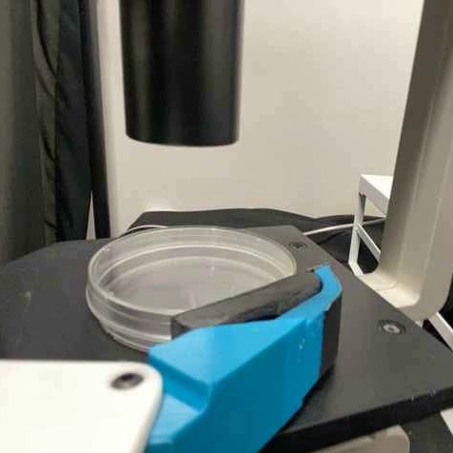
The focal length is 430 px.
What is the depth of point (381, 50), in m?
0.784
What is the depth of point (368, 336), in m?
0.177
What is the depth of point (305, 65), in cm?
77.8
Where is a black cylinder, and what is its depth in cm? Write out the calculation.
Pixel: (181, 43)
Edges: (124, 72), (239, 72)
Size in the image = 239 − 124 = 115 px
Physical size ≈ 3.9 cm
Distance = focal length × physical size ÷ size in the image = 430 × 3.9 ÷ 115 = 14.6 cm
